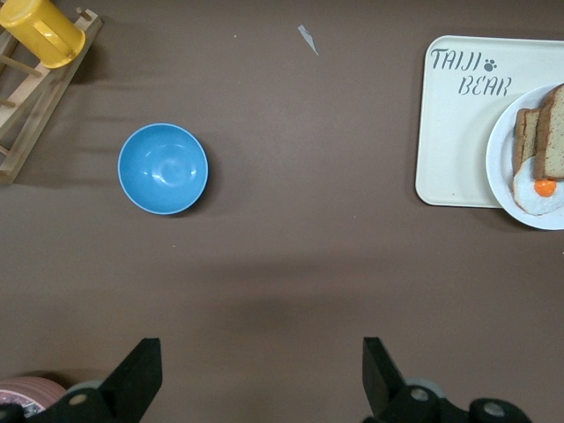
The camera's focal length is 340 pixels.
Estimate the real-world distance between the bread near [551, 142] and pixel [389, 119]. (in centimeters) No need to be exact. Roughly 23 centimeters.
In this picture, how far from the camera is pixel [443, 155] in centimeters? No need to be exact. Roughly 55 centimeters.
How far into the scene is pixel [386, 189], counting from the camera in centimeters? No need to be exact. Roughly 55 centimeters.
